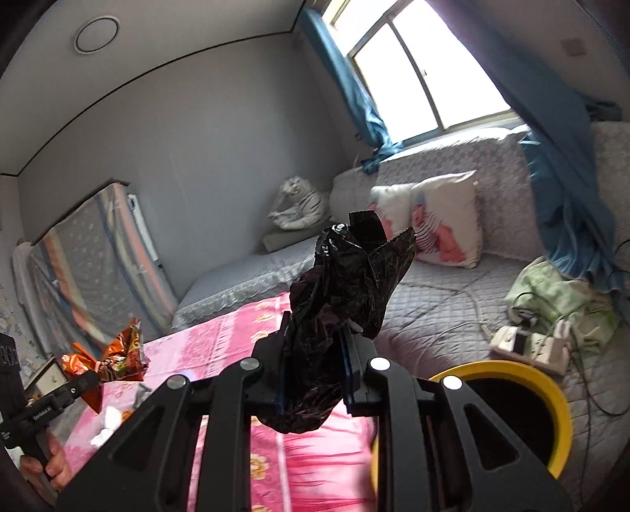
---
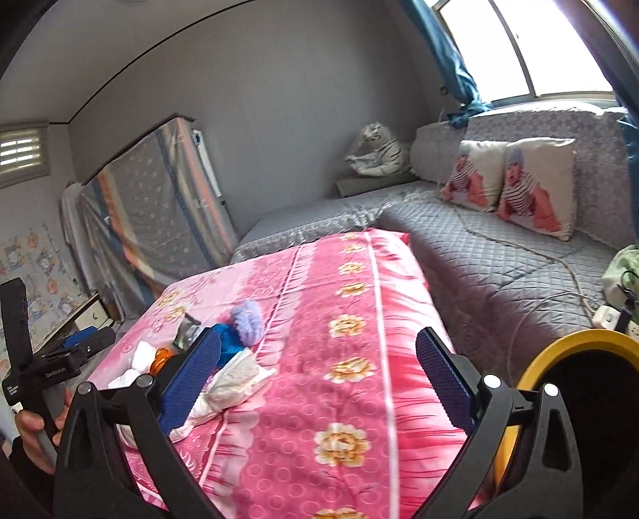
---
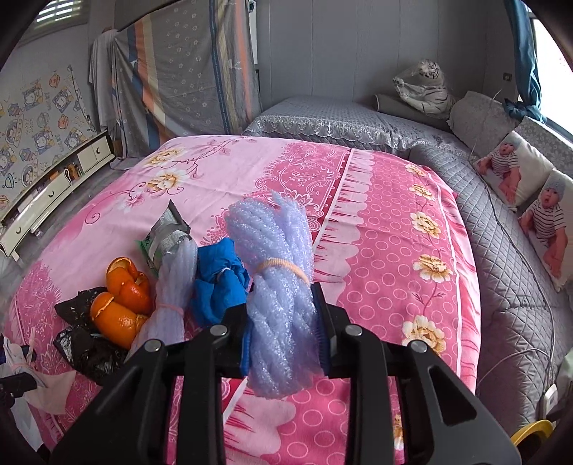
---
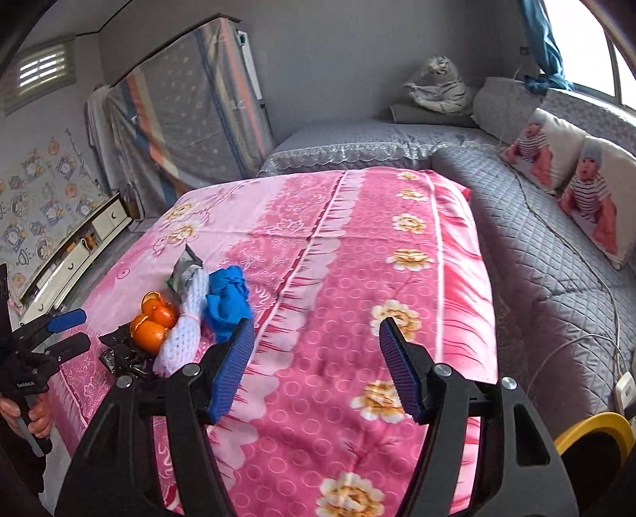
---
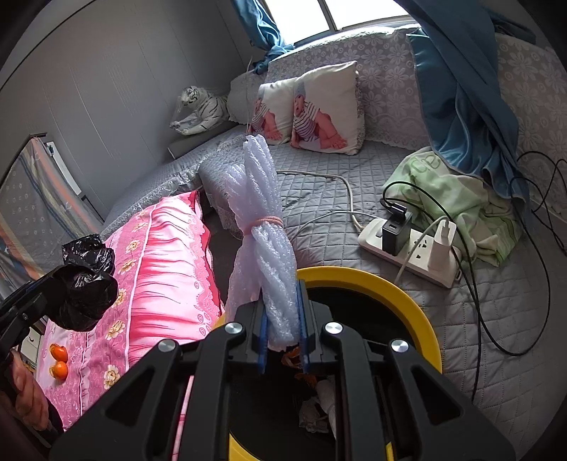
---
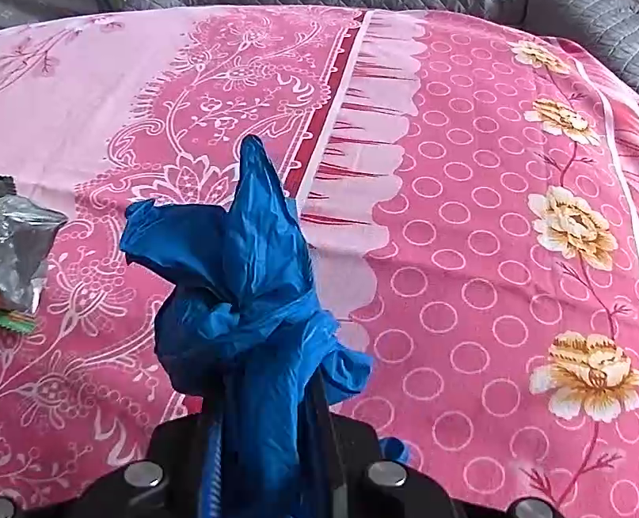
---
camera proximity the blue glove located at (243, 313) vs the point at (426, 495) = The point at (426, 495)
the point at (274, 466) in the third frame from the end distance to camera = 0.137 m
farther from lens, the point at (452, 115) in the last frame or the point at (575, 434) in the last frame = The point at (452, 115) in the last frame
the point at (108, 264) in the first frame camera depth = 1.548 m
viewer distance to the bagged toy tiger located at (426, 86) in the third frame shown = 1.256 m
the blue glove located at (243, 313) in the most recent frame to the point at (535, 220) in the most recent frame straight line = 0.167 m
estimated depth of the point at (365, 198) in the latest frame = 0.234 m
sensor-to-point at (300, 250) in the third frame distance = 0.123 m
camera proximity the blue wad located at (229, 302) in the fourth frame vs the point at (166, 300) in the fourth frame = The blue wad located at (229, 302) in the fourth frame
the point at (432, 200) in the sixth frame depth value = 0.230 m
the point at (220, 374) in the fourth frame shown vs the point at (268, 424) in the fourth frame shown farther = The point at (268, 424) in the fourth frame shown
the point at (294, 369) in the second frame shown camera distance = 0.283 m
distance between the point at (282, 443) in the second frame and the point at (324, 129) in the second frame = 2.401 m
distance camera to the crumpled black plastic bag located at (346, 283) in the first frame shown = 0.113 m
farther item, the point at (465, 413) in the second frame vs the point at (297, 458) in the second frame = The point at (297, 458) in the second frame
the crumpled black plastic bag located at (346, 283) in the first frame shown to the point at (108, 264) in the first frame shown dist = 2.317 m
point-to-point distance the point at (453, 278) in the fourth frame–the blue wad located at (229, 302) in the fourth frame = 0.264 m
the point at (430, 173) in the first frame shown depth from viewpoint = 1.096 m
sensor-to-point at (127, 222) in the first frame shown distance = 1.605 m
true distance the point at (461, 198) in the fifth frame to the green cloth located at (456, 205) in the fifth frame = 0.024 m
